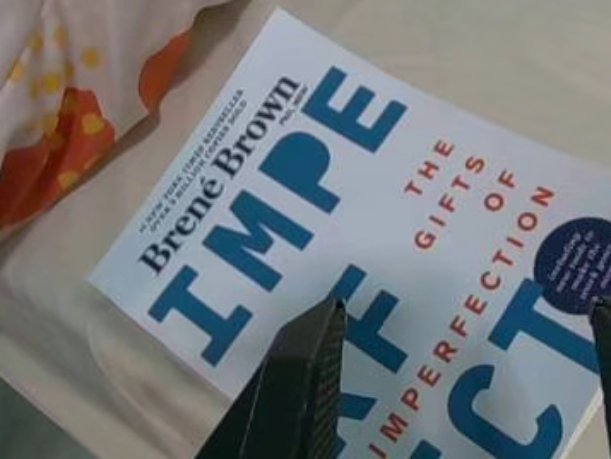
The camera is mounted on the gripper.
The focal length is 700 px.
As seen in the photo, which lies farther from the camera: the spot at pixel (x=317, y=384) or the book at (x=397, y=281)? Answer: the book at (x=397, y=281)
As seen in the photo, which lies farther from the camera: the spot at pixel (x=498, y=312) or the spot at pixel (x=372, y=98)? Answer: the spot at pixel (x=372, y=98)
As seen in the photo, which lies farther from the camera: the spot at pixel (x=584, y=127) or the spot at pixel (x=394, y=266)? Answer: the spot at pixel (x=584, y=127)
